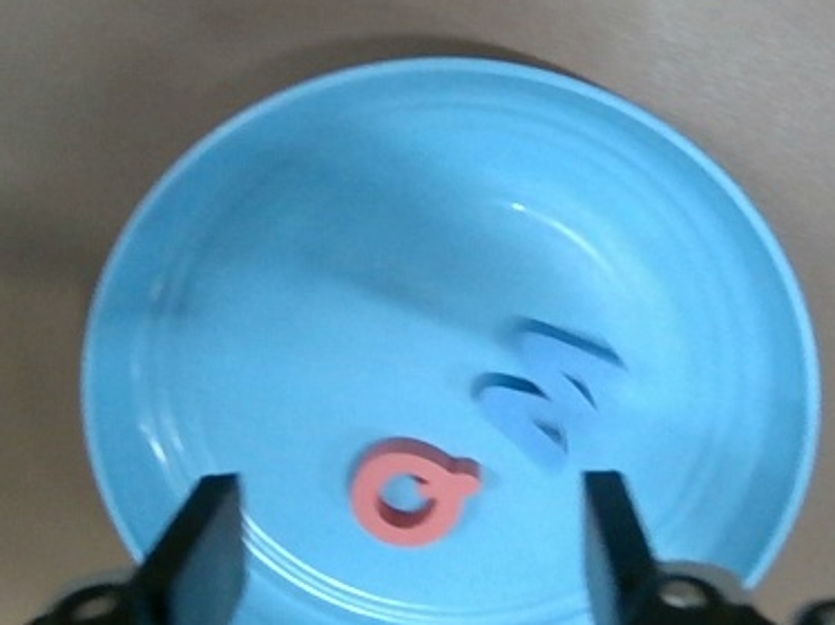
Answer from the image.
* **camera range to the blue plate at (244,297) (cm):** 24.1
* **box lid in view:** N.
